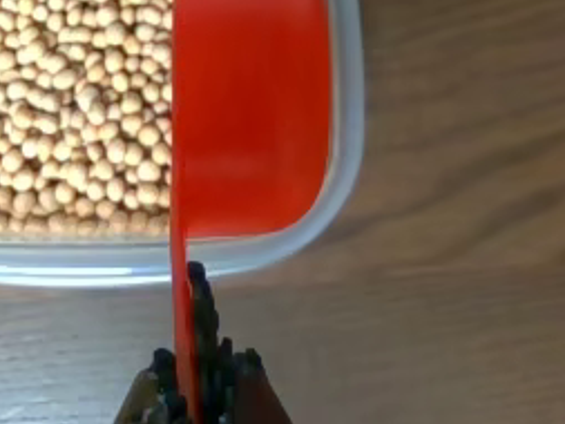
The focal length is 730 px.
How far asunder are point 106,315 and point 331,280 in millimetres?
89

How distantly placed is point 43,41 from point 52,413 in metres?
0.147

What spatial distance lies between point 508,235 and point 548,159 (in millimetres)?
34

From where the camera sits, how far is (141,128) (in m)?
0.225

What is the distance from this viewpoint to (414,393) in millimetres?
298

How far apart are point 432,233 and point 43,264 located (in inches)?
6.18

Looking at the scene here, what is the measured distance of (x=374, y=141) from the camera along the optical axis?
0.957 ft

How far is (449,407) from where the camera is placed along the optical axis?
300 millimetres

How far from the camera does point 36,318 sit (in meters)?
0.278

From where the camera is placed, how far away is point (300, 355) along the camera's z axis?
0.958 ft

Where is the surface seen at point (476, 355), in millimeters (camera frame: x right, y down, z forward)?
(74, 56, 301)

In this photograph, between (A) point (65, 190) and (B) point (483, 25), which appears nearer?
(A) point (65, 190)

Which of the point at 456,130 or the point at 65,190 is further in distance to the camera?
the point at 456,130

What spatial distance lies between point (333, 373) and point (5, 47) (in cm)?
17.4

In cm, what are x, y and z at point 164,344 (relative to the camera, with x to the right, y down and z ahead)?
(-4.7, 5.2, 28.5)

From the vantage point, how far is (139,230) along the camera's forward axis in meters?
0.224

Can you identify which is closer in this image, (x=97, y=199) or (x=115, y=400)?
(x=97, y=199)

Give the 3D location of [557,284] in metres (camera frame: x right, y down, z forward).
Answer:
(0.106, 0.028, 0.303)

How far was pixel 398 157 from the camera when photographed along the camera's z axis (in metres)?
0.293

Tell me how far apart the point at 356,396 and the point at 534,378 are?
0.070 metres

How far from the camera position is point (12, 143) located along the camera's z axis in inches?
8.76
